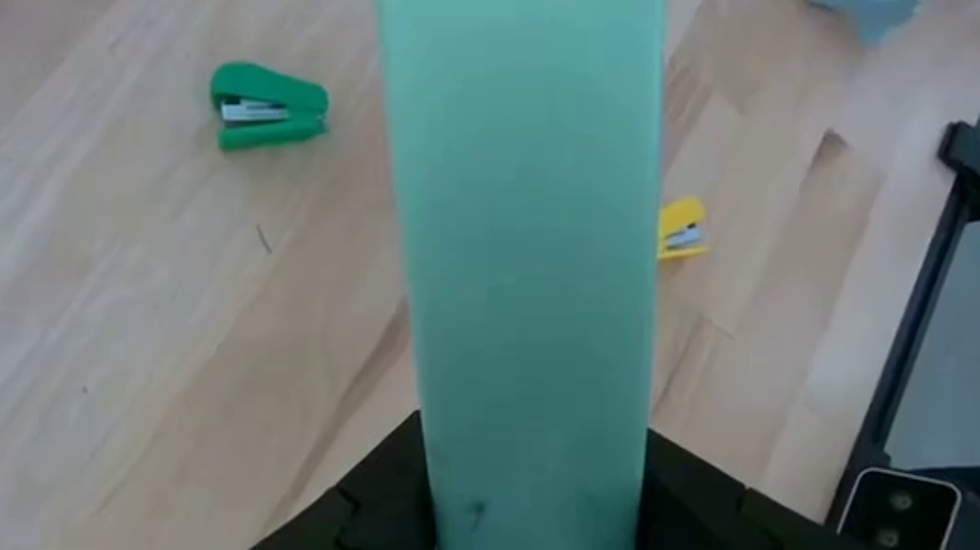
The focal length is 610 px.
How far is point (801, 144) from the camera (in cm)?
30.5
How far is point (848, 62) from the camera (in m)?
0.32
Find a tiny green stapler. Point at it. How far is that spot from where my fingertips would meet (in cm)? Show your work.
Where the fingertips would meet: pixel (516, 433), depth ≈ 11.0 cm
Tiny green stapler: pixel (271, 107), depth ≈ 20.7 cm
Ahead = object depth - fingertip depth = 20.7 - 11.0 = 9.7 cm
Right of the fingertips ≈ -7.5 cm
Down from the fingertips ≈ -9.5 cm
Total distance = √(ahead² + right² + down²) = √(9.7² + (-7.5)² + (-9.5)²) = 15.5 cm
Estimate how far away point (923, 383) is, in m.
0.32
